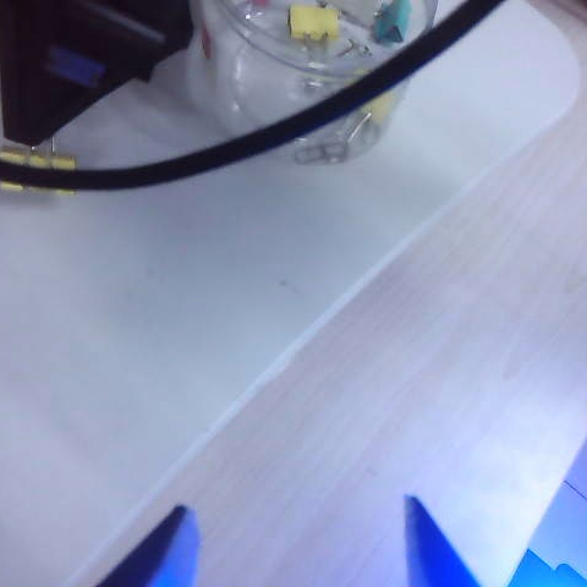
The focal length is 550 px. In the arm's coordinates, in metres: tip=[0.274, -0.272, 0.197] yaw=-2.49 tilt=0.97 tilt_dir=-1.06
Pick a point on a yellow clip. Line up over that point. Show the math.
Yellow clip: at (314, 23)
Where the gripper would land: (252, 546)
Gap right in the image ≈ 0.005 m
Gap up in the image ≈ 0.250 m
Image right, in the arm's axes = (cos(yaw), sin(yaw)) = (cos(-2.49), sin(-2.49)) = (-0.795, -0.606)
Image up, in the arm's axes = (-sin(yaw), cos(yaw)) = (0.606, -0.795)
Move = gap right × image right + gap up × image up = 0.005 × (-0.795, -0.606) + 0.250 × (0.606, -0.795) = (0.148, -0.202) m
Target = tip + move = (0.274, -0.272) + (0.148, -0.202) = (0.422, -0.474) m
Length of the move = √(0.148² + (-0.202)²) = 0.250 m
Lined up to begin with (within 0.02 m)? 0.250 ≥ 0.02, so no
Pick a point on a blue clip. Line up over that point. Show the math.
Blue clip: at (390, 25)
Where the gripper would land: (252, 546)
Gap right in the image ≈ 0.046 m
Gap up in the image ≈ 0.259 m
Image right, in the arm's axes = (cos(yaw), sin(yaw)) = (cos(-2.49), sin(-2.49)) = (-0.795, -0.606)
Image up, in the arm's axes = (-sin(yaw), cos(yaw)) = (0.606, -0.795)
Move = gap right × image right + gap up × image up = 0.046 × (-0.795, -0.606) + 0.259 × (0.606, -0.795) = (0.120, -0.234) m
Target = tip + move = (0.274, -0.272) + (0.120, -0.234) = (0.394, -0.506) m
Length of the move = √(0.120² + (-0.234)²) = 0.263 m
Lined up to begin with (within 0.02 m)? 0.263 ≥ 0.02, so no
